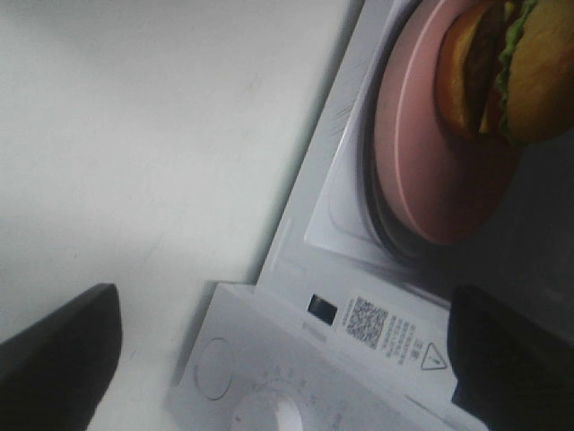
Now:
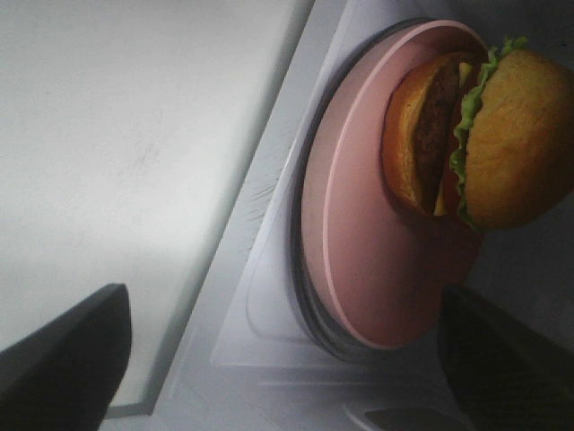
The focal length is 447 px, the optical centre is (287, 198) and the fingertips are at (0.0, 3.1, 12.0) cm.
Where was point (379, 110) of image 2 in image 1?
[435, 49]
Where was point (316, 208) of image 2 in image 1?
[389, 117]
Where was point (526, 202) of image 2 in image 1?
[556, 113]
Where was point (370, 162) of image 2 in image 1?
[427, 93]
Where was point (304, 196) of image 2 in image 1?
[378, 110]
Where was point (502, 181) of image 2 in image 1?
[538, 95]
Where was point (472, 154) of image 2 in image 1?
[514, 74]
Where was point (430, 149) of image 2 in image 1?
[478, 75]
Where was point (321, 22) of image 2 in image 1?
out of view
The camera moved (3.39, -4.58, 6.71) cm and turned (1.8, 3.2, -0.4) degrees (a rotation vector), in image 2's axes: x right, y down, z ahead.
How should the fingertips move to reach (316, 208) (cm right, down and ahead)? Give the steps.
In image 1: (389, 117)
Lens distortion: small
Without the rotation = (389, 117) rotated by (-1.8, -3.2, 0.4) degrees = (363, 133)
Shift in y = 133 - 208 = -75 px
Pixels from centre = 133 - 198 = -65 px
Depth = (focal length · move down - pixels from centre · move ahead) / shift = (447 · (-4.58) - (-65) · 6.71) / (-75) = (-2047.26 - (-436.15)) / (-75) = -1611.11 / (-75) = 21.5 cm
Right of the camera = (x - centre x) · depth / focal length = (316 - 287) · 21.5 / 447 = 1.4 cm
Down from the camera = (y - centre y) · depth / focal length = (208 - 198) · 21.5 / 447 = 0.5 cm
Offset = (right, down, depth) - fingertips = (1.4, 0.5, 21.5) - (0.0, 3.1, 12.0) = (1.4, -2.6, 9.5) cm
Would the fingertips close on that exact spot? no
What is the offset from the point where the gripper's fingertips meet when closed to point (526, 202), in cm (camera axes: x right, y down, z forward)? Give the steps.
In image 1: (556, 113)
Lens distortion: small
Without the rotation = (556, 113) rotated by (-1.8, -3.2, 0.4) degrees = (522, 132)
Shift in y = 132 - 202 = -70 px
Pixels from centre = 132 - 198 = -66 px
Depth = (focal length · move down - pixels from centre · move ahead) / shift = (447 · (-4.58) - (-66) · 6.71) / (-70) = (-2047.26 - (-442.86)) / (-70) = -1604.4 / (-70) = 22.9 cm
Right of the camera ≈ 12.0 cm
Down from the camera ≈ 0.2 cm
Offset = (right, down, depth) - fingertips = (12.0, 0.2, 22.9) - (0.0, 3.1, 12.0) = (12.0, -2.9, 10.9) cm
Would the fingertips close on that exact spot? no
